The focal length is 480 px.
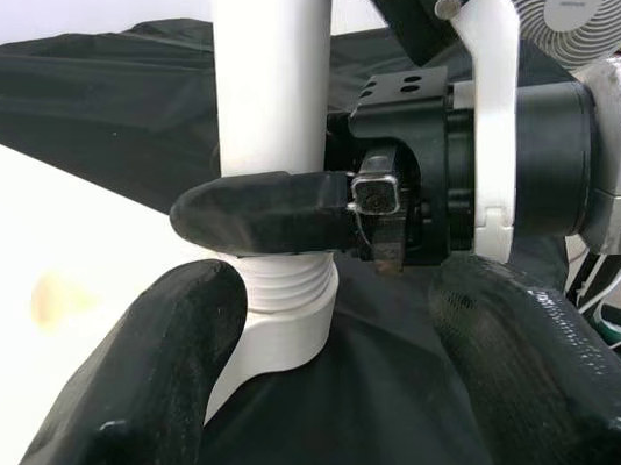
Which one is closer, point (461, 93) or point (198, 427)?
point (198, 427)

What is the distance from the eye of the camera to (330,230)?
132 mm

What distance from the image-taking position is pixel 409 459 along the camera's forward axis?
0.191 meters

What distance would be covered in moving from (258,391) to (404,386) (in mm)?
68

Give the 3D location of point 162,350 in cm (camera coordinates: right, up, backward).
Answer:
(-2.0, -1.6, -6.3)

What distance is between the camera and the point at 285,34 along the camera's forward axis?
0.451 ft

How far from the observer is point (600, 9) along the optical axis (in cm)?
58.8

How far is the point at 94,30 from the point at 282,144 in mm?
489

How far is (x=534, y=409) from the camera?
6.1cm

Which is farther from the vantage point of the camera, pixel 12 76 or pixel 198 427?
pixel 12 76

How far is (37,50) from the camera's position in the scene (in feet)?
1.501

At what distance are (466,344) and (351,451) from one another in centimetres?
13.4

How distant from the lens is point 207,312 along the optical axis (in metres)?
0.080

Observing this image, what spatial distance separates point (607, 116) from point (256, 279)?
11.9cm

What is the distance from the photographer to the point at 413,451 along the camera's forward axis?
0.636 ft

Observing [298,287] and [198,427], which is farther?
[298,287]

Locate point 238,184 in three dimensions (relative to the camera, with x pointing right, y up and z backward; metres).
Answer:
(-0.022, 0.014, -0.140)

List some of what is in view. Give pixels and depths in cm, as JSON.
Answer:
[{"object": "white fan", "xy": [583, 11], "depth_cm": 58.9}]
